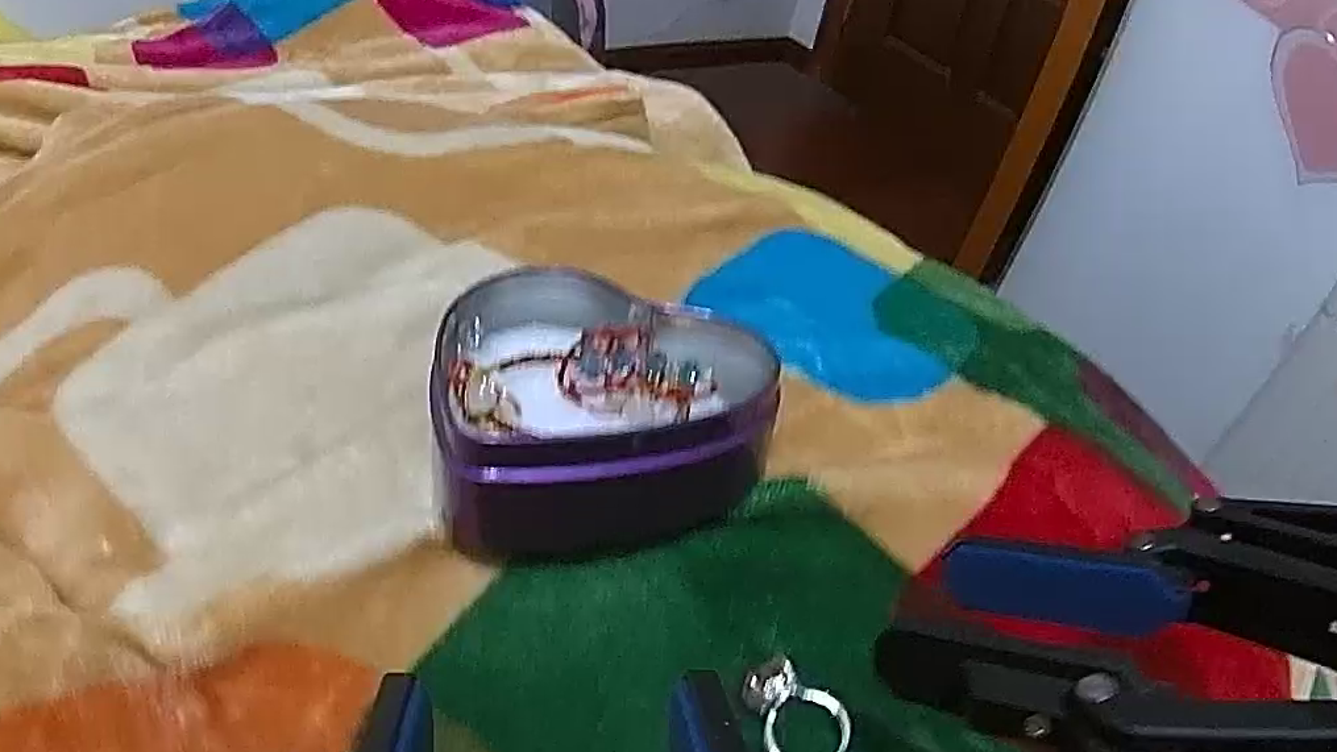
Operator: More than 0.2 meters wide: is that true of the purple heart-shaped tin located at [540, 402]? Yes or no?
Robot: no
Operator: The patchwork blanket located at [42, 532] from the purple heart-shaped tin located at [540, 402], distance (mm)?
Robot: Estimated: 152 millimeters.
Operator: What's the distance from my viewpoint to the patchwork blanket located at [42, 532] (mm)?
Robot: Close to 202 millimeters.
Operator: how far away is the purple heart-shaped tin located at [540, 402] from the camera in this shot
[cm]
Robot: The camera is 22.9 centimeters from the purple heart-shaped tin located at [540, 402].
